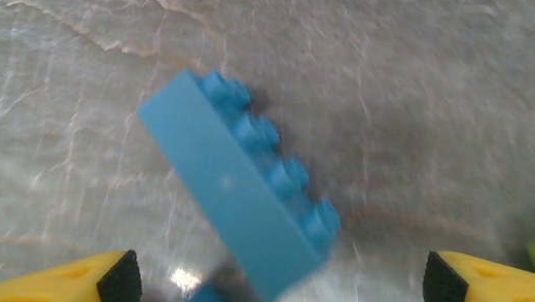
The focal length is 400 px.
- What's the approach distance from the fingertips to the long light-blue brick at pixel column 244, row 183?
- 0.019 metres
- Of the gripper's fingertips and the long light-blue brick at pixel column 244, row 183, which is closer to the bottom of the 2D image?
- The gripper's fingertips
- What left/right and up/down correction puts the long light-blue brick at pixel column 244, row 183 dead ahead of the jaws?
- Left: 0.010 metres, up: 0.011 metres
